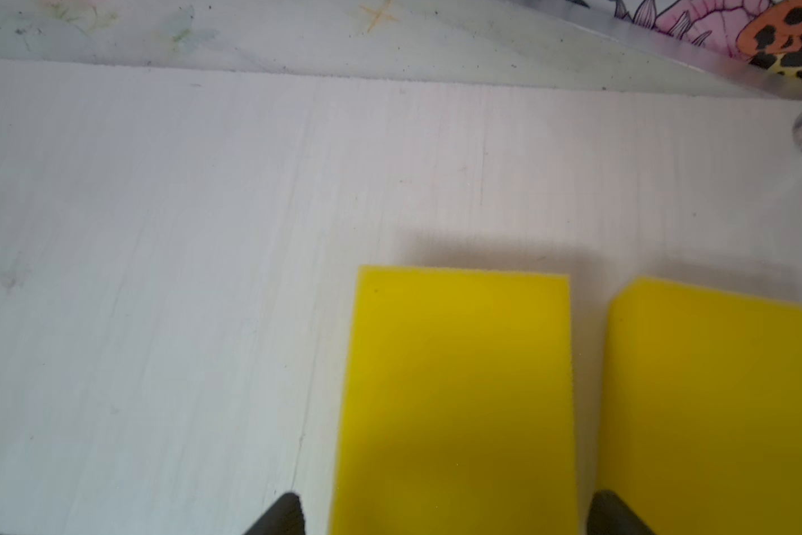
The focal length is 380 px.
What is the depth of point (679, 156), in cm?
16.7
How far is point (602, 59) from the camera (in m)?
0.27
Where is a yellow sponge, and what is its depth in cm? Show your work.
Position in the image: (455, 489)
Edges: (341, 421), (574, 435)
Size in the image = sqrt((574 - 341)^2 + (435 - 421)^2) = 233 px
Real size ≈ 6.8 cm
Distance = focal length * real size / size in the image = 380 * 6.8 / 233 = 11.1 cm
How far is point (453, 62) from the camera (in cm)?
27.0
